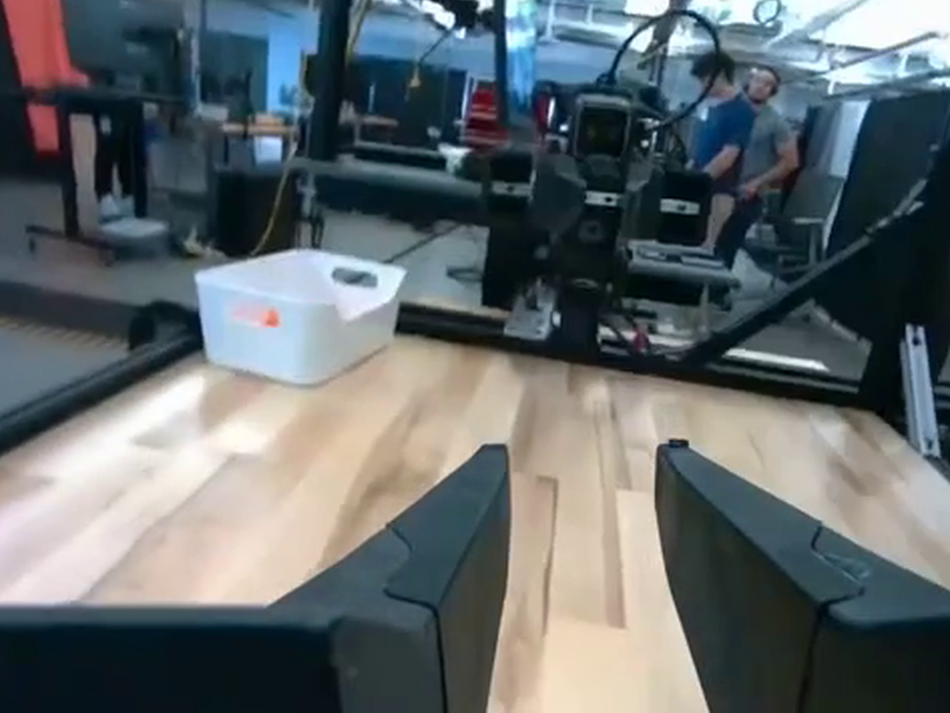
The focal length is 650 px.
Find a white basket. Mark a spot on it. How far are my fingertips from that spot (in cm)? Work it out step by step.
Where the fingertips would meet: pixel (585, 472), depth ≈ 11.0 cm
White basket: pixel (300, 308), depth ≈ 56.0 cm
Ahead = object depth − fingertip depth = 56.0 − 11.0 = 45.0 cm
Right of the fingertips ≈ -20.4 cm
Down from the fingertips ≈ -6.2 cm
Straight-line distance = √(ahead² + right² + down²) = √(45.0² + (-20.4)² + (-6.2)²) = 49.8 cm
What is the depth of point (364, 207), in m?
1.12
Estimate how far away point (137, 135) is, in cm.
432.0
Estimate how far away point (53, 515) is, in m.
0.37
